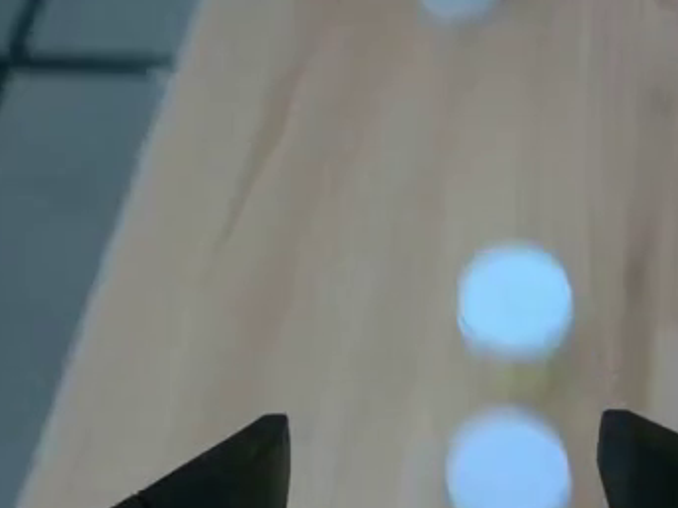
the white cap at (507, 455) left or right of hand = right
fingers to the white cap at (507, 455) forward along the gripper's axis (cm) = 2.3
